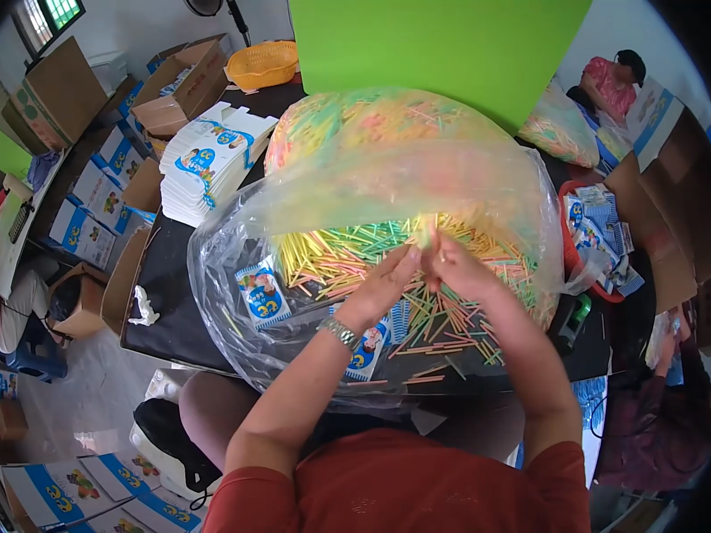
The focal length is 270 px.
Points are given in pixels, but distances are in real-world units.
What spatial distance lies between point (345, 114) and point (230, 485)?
56.3cm

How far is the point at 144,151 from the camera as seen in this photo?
4.418 feet

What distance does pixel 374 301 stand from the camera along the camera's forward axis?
12.47 inches

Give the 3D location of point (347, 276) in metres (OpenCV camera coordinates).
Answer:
(-0.014, 0.017, 0.454)

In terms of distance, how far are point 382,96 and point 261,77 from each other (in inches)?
15.90

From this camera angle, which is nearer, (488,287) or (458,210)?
(488,287)

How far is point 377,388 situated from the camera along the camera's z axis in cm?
38.4

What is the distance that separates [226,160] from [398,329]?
18.83 inches

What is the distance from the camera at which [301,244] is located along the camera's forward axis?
17.99 inches

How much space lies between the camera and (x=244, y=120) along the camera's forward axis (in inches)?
21.54

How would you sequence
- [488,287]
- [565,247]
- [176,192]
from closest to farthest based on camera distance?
[488,287] → [565,247] → [176,192]

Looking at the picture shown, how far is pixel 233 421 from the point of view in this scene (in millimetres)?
309

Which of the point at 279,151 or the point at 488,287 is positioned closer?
the point at 488,287

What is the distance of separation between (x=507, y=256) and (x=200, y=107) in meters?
1.110

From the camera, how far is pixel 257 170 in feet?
1.805

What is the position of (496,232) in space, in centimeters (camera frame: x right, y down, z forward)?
(25.5, -6.2, 44.3)

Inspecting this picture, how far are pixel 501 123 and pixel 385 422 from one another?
82.1cm

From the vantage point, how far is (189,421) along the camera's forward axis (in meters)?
0.298

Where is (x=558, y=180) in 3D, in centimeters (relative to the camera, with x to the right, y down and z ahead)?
(62.1, -26.2, 62.6)

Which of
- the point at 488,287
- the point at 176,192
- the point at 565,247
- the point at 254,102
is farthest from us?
the point at 254,102

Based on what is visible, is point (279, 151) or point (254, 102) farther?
point (254, 102)

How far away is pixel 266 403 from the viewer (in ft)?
0.883

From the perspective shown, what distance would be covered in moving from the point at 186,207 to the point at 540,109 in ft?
3.219
